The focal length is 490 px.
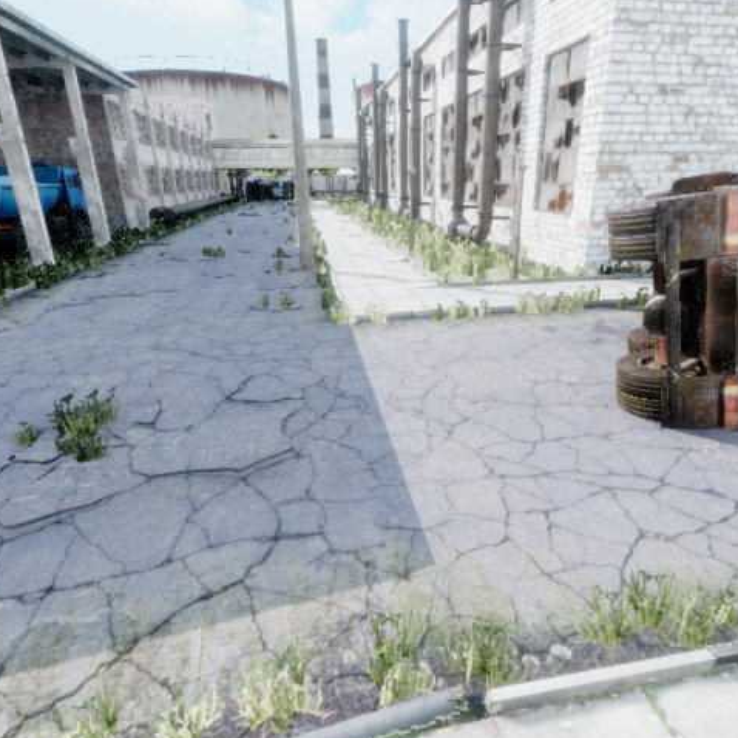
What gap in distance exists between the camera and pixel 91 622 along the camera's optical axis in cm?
376

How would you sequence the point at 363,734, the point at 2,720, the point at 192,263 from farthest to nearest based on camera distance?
the point at 192,263 > the point at 2,720 > the point at 363,734

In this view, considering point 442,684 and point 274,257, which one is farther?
point 274,257

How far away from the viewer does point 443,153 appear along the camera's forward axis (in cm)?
2992

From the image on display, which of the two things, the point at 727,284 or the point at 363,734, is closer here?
the point at 363,734

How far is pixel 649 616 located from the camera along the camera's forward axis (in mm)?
3391

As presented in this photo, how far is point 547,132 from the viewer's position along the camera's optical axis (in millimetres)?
18031

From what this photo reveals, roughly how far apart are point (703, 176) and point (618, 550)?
263 inches

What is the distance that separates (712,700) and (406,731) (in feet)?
6.19

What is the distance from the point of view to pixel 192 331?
35.5 ft

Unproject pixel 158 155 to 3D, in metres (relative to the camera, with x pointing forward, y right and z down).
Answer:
(39.22, -16.21, -16.63)

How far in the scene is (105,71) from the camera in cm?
2451

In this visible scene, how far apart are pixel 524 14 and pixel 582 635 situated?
97.5 ft

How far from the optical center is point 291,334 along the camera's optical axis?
10.4m

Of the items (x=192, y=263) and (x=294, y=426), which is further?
(x=192, y=263)

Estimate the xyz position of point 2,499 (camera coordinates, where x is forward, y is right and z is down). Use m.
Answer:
(5.21, -3.66, 1.30)

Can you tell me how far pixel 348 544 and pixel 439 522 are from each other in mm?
870

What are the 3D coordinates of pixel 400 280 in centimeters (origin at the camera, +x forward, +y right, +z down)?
(1559, 105, -282)

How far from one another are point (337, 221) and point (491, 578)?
3650 cm

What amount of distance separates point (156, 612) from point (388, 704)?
188 centimetres

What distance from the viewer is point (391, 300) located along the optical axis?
42.8ft

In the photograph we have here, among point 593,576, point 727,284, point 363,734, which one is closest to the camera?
point 363,734

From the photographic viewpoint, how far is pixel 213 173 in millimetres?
63228
